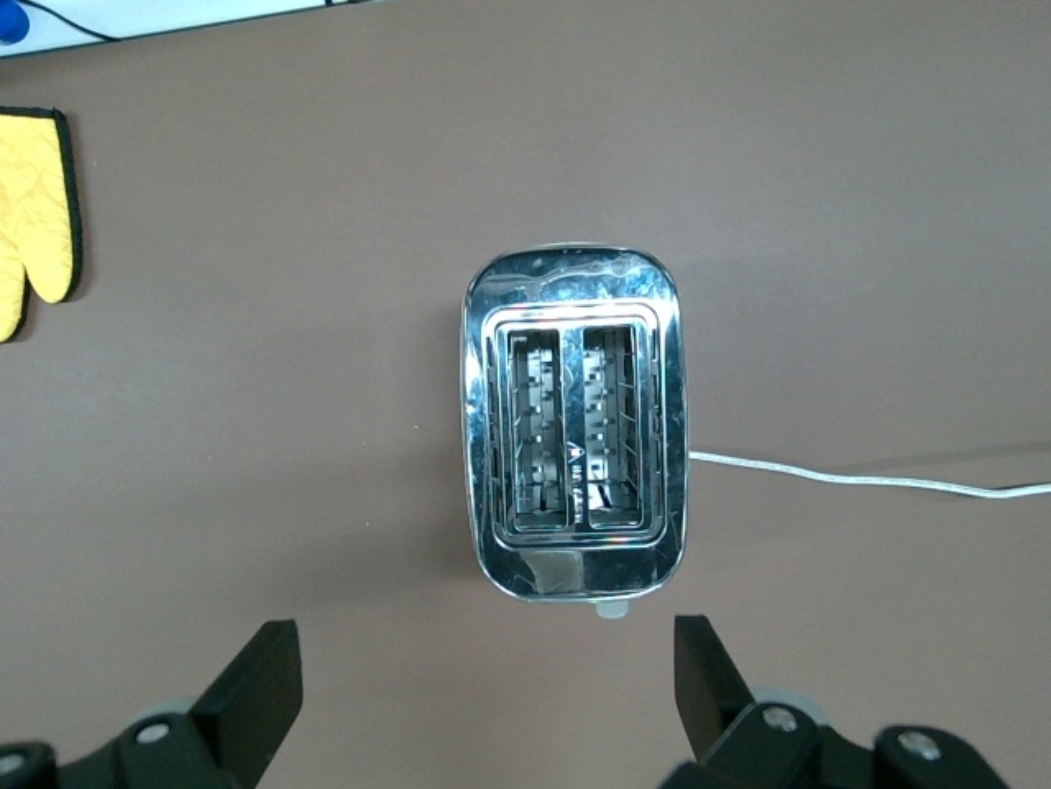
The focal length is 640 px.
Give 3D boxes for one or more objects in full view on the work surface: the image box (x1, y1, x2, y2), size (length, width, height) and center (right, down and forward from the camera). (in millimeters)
silver toaster: [461, 245, 688, 616]; [267, 152, 182]; [38, 30, 523] mm

